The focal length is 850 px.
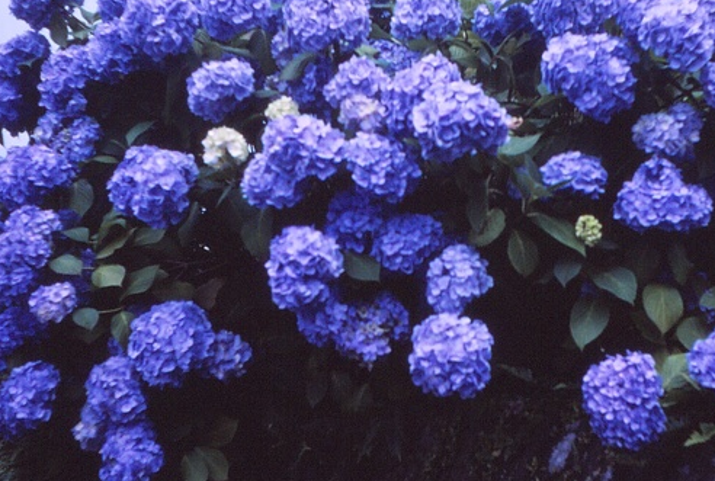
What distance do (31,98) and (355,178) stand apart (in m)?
1.74

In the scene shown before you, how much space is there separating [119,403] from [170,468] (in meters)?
0.43

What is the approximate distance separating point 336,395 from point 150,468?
0.61 meters

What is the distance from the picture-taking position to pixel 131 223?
3016 millimetres

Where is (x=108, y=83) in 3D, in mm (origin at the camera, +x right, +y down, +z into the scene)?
(-888, -561, 3104)

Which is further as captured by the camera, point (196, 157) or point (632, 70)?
point (196, 157)

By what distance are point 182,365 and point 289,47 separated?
3.33 feet

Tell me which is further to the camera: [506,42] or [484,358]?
[506,42]

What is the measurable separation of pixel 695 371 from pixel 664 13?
967 mm

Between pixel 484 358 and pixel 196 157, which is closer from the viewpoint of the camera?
pixel 484 358

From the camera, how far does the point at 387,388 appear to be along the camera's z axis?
2.63 metres

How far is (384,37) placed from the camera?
118 inches

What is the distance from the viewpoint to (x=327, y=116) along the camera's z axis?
265 cm

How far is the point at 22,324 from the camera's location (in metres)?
2.91

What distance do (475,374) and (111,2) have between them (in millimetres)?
1918

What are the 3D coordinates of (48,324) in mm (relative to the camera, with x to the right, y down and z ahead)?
(-1051, 288, 2973)

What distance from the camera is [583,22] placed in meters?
2.56

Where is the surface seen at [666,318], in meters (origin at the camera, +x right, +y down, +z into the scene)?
(0.86, 0.22, 2.34)

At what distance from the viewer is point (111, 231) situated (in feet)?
9.60

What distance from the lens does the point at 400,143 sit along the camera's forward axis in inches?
94.3

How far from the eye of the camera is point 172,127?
3069 millimetres
